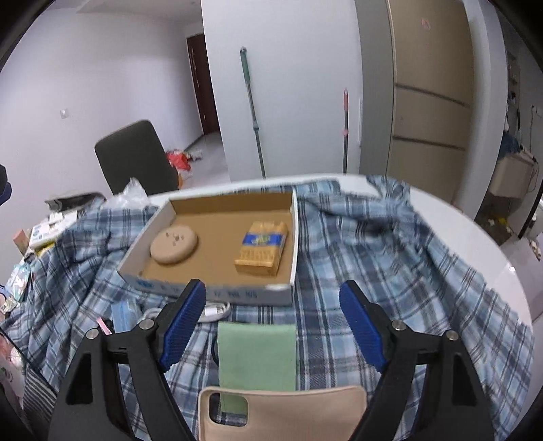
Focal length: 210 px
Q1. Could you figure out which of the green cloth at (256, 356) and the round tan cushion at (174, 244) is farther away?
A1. The round tan cushion.

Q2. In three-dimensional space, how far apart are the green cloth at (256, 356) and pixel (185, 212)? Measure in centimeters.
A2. 30.2 centimeters.

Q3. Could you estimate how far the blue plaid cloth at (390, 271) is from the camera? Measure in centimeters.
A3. 23.7 centimeters.

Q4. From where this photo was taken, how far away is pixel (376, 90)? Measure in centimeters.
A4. 81.3 centimeters.

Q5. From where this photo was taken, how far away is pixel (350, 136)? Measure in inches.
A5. 48.3 inches.

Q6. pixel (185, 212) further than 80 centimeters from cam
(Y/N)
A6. N.

